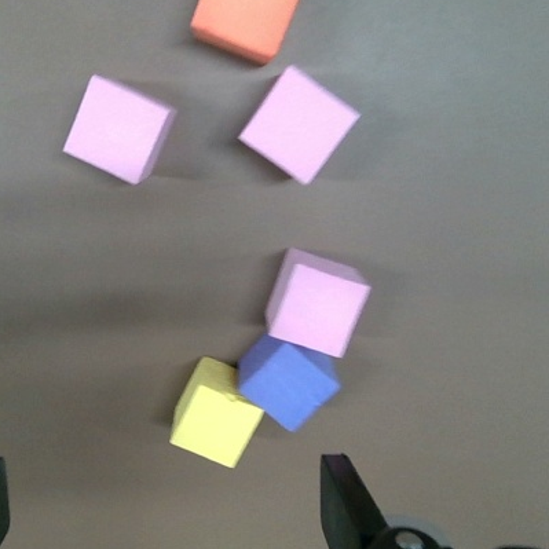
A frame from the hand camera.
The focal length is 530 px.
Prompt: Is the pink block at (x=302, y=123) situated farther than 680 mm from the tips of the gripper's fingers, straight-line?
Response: no

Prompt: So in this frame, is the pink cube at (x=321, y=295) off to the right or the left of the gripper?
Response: right

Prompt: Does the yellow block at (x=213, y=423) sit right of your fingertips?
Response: yes

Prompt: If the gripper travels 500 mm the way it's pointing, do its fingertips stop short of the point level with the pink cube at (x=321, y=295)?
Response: no

